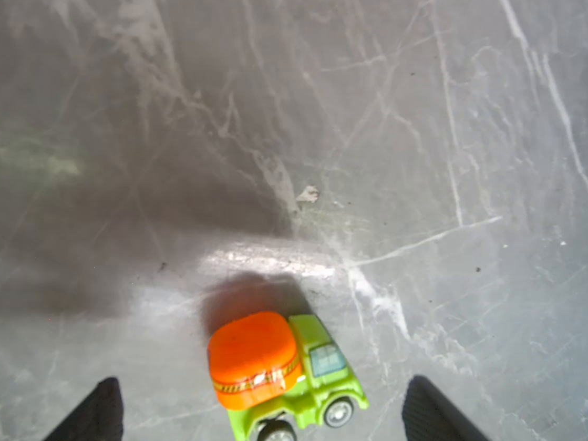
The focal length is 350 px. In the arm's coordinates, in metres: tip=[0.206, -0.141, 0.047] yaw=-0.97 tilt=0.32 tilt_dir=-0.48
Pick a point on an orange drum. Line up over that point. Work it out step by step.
Orange drum: at (256, 369)
Spot straight below the gripper: (244, 347)
Offset right in the image ≈ 0.002 m
Offset up in the image ≈ -0.004 m
Image right, in the arm's axes = (cos(yaw), sin(yaw)) = (cos(-0.97), sin(-0.97)) = (0.565, -0.825)
Image up, in the arm's axes = (-sin(yaw), cos(yaw)) = (0.825, 0.565)
Move = offset right × image right + offset up × image up = 0.002 × (0.565, -0.825) + (-0.004) × (0.825, 0.565) = (-0.002, -0.004) m
New position = tip + move = (0.206, -0.141) + (-0.002, -0.004) = (0.204, -0.145) m
Distance to move = √((-0.002)² + (-0.004)²) = 0.004 m
Lined up already (within 0.02 m)? 0.004 < 0.02, so yes
